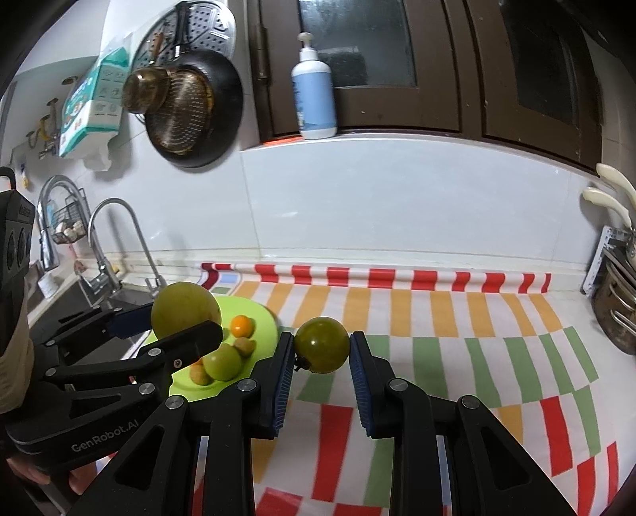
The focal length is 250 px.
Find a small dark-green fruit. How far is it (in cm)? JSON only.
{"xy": [322, 345], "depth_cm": 11.2}
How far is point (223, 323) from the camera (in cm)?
36.8
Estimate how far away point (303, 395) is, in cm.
25.8
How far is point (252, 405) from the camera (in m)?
0.073
